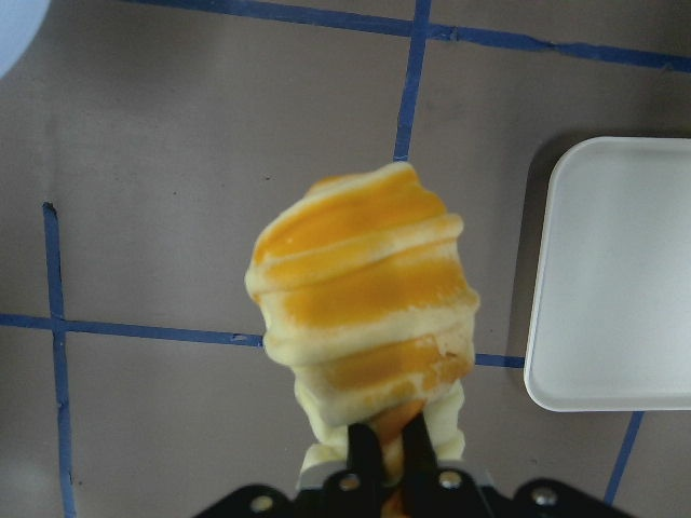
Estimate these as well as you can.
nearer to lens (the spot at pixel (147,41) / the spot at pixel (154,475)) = spot at pixel (147,41)
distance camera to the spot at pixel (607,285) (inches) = 15.1
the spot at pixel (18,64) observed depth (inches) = 12.7
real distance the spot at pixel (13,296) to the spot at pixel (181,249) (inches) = 5.2
